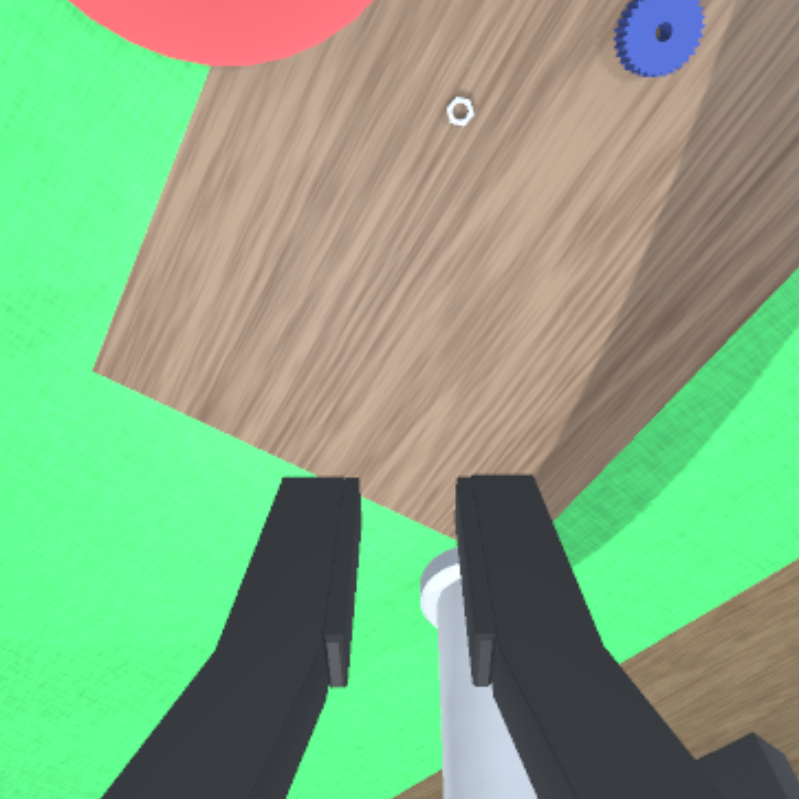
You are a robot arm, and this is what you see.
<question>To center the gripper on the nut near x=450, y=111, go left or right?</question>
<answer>The answer is right.</answer>
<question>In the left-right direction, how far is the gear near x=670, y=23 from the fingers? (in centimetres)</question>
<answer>From here, 12.7 centimetres to the right.</answer>
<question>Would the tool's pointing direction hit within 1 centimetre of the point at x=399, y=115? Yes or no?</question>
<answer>No</answer>
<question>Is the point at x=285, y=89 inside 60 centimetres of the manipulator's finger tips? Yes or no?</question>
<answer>Yes</answer>
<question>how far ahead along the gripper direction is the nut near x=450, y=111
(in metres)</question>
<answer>About 0.264 metres along the axis.</answer>
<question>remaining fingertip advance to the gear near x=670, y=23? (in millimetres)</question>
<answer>I'd say 255 millimetres.</answer>
